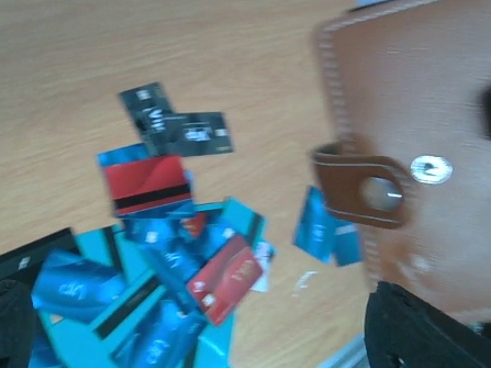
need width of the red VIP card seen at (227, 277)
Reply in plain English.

5.2 cm

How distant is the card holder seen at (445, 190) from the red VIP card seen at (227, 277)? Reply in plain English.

The distance is about 33.8 cm.

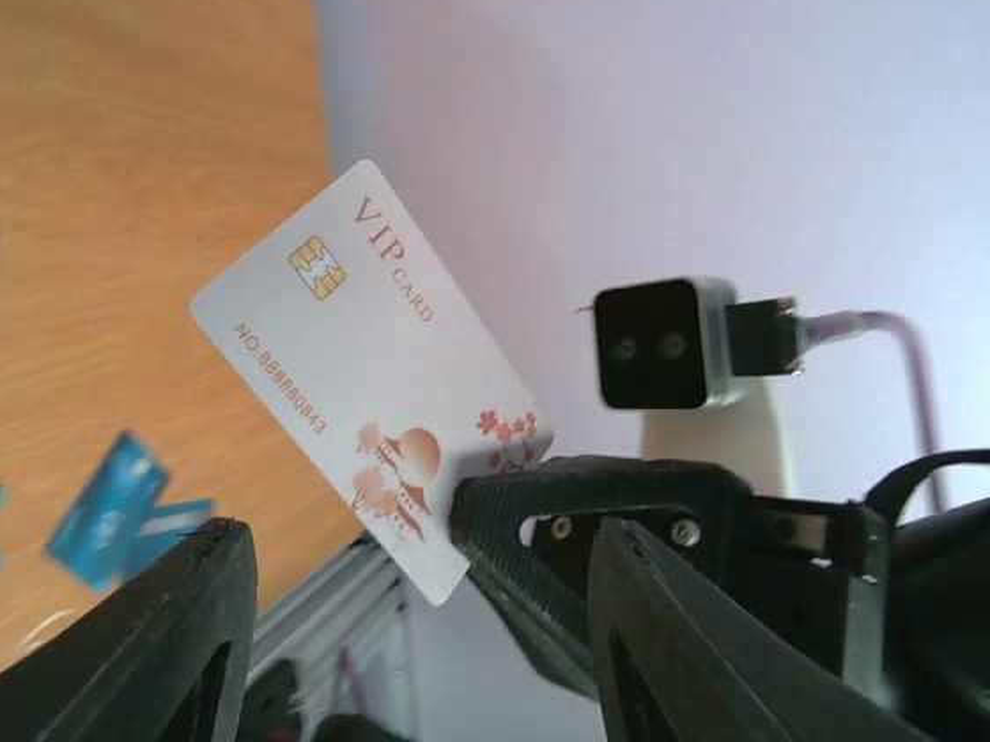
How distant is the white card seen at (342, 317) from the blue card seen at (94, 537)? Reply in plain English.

The distance is about 34.5 cm.

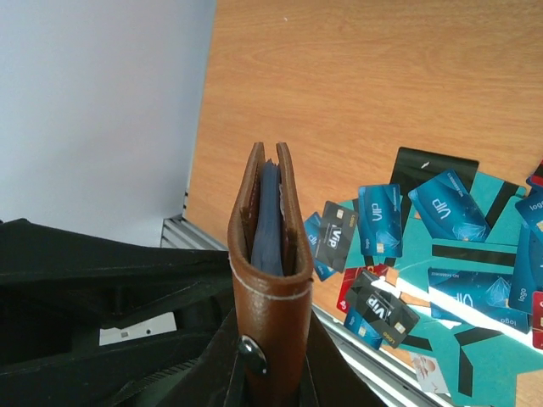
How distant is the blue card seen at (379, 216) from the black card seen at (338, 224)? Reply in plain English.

The distance is about 6.1 cm.

